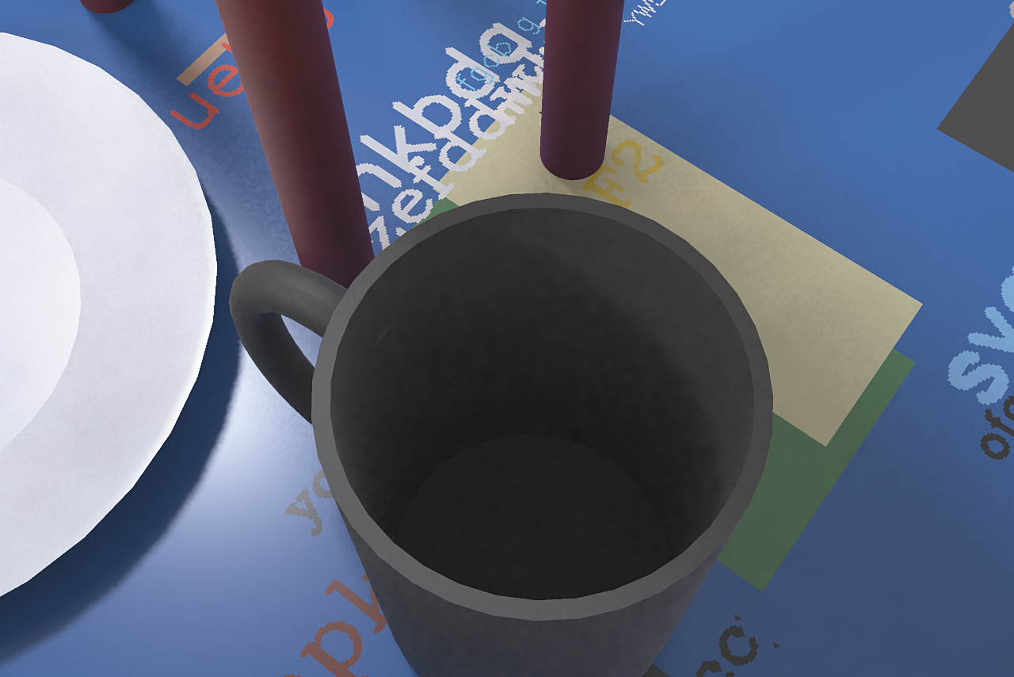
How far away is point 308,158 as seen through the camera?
24.9 centimetres

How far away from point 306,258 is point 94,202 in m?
0.08

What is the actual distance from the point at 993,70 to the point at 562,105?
14.1cm

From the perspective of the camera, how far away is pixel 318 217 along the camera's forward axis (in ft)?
0.89

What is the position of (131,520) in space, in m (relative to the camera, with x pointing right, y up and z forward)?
(-0.094, -0.045, 0.298)

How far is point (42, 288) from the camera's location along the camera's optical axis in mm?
322

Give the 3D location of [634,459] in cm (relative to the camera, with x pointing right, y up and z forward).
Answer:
(3.1, -2.9, 28.8)

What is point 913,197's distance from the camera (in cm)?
33.9

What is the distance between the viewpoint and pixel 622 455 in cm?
29.3

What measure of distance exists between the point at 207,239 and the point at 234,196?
0.093 ft

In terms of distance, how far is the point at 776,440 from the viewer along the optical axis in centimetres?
30.7

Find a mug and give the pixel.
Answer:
[526, 428]

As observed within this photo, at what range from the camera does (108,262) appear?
0.32m

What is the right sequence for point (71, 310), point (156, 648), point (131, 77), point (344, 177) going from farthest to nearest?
point (131, 77) > point (71, 310) > point (156, 648) > point (344, 177)

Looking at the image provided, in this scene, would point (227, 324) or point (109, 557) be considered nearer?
point (109, 557)

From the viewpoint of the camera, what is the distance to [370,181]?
1.119 feet

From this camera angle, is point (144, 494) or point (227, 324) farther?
point (227, 324)

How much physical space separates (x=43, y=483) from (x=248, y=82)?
12.2 centimetres
